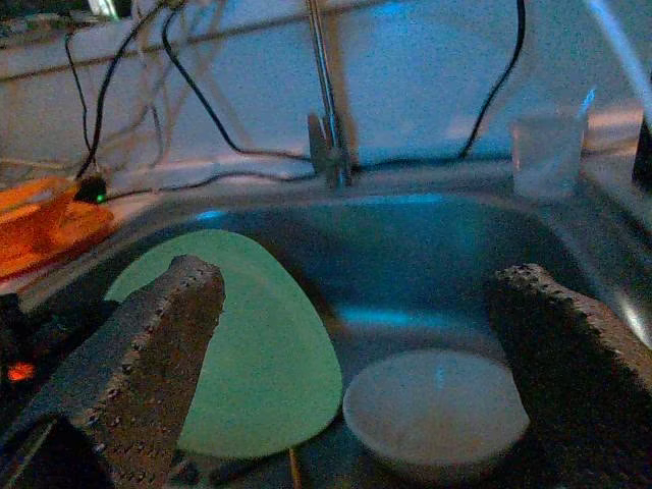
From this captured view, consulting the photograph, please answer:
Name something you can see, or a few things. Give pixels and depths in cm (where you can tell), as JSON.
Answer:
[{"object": "clear cup", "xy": [547, 153]}, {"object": "white bowl", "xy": [438, 409], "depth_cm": 35.9}, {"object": "faucet", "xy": [326, 133], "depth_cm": 46.1}]

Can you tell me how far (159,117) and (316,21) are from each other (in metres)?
0.273

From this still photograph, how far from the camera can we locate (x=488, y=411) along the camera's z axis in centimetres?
34.6

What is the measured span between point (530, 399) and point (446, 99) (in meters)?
0.441

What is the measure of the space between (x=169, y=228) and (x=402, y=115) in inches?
12.42

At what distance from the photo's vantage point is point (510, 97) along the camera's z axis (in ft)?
1.461

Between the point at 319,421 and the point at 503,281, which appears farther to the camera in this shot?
the point at 319,421

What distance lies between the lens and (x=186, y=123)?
0.569 m

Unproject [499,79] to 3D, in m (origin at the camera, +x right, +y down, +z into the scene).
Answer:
(0.193, -0.173, 0.437)

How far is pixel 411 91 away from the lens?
18.62 inches

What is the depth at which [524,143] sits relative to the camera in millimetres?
366

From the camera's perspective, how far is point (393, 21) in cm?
44.4

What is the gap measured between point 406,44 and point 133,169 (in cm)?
44.2

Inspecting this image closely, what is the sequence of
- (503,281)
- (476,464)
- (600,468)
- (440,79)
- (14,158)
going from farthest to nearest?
(14,158) → (440,79) → (476,464) → (503,281) → (600,468)

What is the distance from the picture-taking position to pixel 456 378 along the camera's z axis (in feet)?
1.262

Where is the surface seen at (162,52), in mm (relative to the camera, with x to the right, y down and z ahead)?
(-200, -235, 508)

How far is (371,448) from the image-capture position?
1.086 feet
